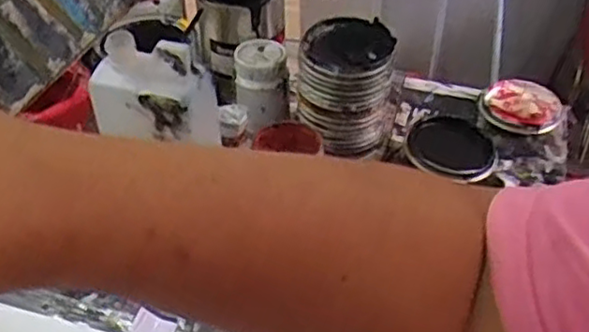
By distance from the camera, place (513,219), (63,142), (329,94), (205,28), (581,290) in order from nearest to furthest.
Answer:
(63,142) → (581,290) → (513,219) → (329,94) → (205,28)

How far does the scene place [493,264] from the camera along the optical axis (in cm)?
28.4

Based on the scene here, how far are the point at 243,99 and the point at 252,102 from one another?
1.1 centimetres

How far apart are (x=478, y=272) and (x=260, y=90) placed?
51.8cm

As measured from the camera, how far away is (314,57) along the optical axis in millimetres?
706

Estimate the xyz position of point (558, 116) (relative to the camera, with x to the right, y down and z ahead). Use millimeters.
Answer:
(348, -65, 861)

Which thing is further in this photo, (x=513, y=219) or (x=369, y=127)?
(x=369, y=127)

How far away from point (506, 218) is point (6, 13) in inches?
8.59

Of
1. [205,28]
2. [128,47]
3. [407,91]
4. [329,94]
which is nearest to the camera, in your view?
[128,47]

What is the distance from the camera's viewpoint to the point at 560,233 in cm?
27.7

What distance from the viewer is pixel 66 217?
164 mm

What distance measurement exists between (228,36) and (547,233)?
577 mm

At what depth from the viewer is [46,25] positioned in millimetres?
245

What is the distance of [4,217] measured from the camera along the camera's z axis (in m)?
0.154

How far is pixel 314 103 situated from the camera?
2.383 ft

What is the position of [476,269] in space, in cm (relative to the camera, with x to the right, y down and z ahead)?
(7.9, 4.5, 28.3)

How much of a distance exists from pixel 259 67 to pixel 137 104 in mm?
222

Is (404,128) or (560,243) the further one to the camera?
(404,128)

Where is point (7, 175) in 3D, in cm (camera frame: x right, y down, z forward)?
(-6.8, 0.2, 15.9)

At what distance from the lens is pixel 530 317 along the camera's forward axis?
27.6 cm

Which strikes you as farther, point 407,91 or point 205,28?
point 407,91

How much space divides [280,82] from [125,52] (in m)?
0.226

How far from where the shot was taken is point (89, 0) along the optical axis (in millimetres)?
265
